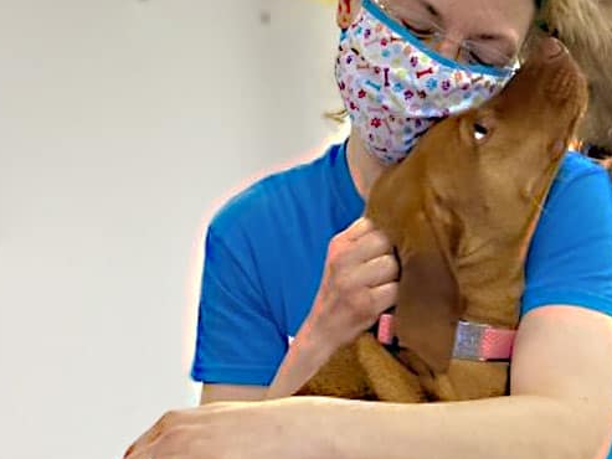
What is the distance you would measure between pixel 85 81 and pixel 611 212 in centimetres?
209

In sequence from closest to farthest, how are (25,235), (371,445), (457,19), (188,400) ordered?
(371,445) → (457,19) → (25,235) → (188,400)

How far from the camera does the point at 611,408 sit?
113 centimetres

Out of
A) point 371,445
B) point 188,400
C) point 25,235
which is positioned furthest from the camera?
point 188,400

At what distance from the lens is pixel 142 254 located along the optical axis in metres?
3.25

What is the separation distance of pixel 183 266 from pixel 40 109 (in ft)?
2.56

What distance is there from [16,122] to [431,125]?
173 centimetres

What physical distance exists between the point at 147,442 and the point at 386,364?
0.99ft

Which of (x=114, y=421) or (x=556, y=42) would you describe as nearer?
(x=556, y=42)

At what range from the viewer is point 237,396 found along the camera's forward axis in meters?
1.44

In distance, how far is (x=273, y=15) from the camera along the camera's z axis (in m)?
3.81

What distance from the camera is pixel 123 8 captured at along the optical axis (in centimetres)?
317

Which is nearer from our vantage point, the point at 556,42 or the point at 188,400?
the point at 556,42

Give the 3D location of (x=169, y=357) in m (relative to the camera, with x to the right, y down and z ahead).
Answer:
(-0.45, 0.43, 3.39)

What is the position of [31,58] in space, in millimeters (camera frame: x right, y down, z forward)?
(-765, -481, 2865)

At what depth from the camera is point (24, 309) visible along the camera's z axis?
2835 millimetres

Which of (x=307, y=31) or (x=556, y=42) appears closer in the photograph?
(x=556, y=42)

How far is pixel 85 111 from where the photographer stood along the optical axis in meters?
3.04

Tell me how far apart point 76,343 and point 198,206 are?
71 centimetres

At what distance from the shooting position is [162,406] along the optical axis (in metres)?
3.38

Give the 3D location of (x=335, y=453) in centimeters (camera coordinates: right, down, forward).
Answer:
(3, 23, 105)

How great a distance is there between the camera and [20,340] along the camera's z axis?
2.82 meters

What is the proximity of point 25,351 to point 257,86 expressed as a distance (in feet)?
4.59
